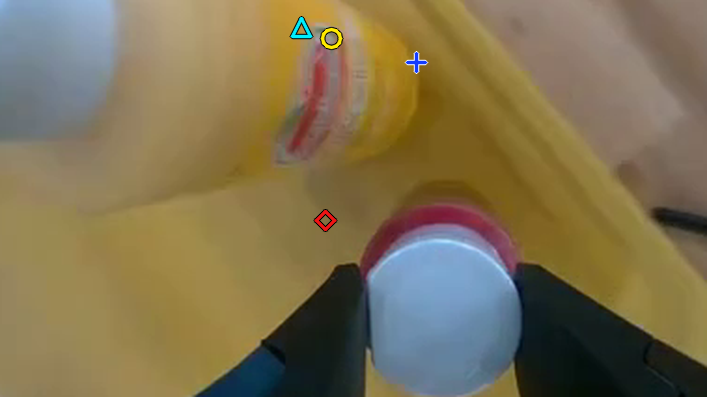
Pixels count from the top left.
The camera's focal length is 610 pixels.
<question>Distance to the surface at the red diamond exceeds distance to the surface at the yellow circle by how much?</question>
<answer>108 mm</answer>
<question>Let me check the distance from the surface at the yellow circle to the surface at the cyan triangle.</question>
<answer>15 mm</answer>
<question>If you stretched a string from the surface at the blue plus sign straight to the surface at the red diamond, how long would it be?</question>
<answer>68 mm</answer>
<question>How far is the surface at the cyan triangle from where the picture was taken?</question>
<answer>108 mm</answer>
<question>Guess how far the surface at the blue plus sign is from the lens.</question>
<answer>212 mm</answer>
